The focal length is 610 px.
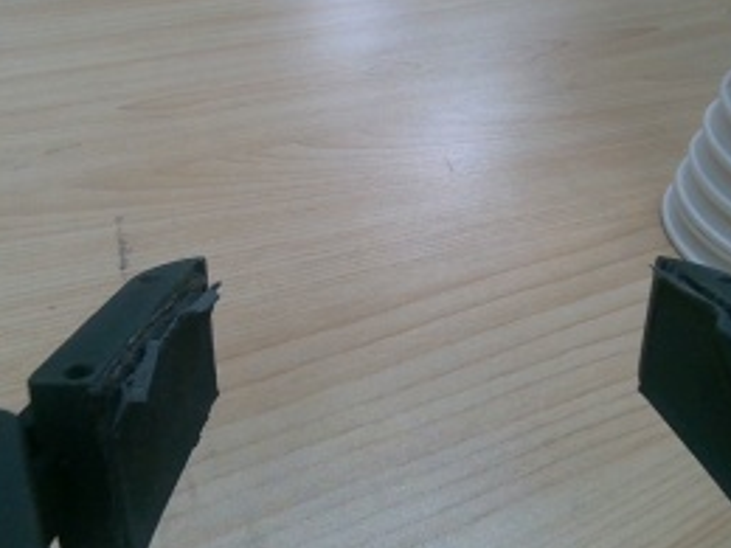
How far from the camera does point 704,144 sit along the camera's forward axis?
0.224 m

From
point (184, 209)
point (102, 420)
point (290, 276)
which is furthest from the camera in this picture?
point (184, 209)

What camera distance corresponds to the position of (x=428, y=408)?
0.185 metres

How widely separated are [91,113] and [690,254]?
0.877 ft

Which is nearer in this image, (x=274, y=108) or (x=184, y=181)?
(x=184, y=181)

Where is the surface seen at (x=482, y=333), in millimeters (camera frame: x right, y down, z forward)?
(39, 20, 206)

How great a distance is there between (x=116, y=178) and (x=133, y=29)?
14.1 cm

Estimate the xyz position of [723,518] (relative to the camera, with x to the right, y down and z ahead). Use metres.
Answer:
(0.097, 0.066, 0.165)

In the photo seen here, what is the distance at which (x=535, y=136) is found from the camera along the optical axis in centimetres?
29.0

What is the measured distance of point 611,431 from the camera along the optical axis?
0.598 ft

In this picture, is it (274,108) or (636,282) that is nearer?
(636,282)

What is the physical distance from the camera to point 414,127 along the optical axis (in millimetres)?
290

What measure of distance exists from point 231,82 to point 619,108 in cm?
20.0

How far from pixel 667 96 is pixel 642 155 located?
6.5 centimetres

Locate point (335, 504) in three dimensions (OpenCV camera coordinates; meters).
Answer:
(-0.008, 0.061, 0.163)

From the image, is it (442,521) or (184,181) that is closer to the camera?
(442,521)

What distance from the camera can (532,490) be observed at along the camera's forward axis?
16.8cm

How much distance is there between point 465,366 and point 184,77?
0.706 ft

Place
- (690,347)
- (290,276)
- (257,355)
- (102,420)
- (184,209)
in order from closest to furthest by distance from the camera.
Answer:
(102,420) < (690,347) < (257,355) < (290,276) < (184,209)

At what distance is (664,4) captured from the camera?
1.354 feet

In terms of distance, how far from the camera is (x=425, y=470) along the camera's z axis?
0.171 m

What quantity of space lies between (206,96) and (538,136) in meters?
0.163

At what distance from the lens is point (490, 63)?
340 mm
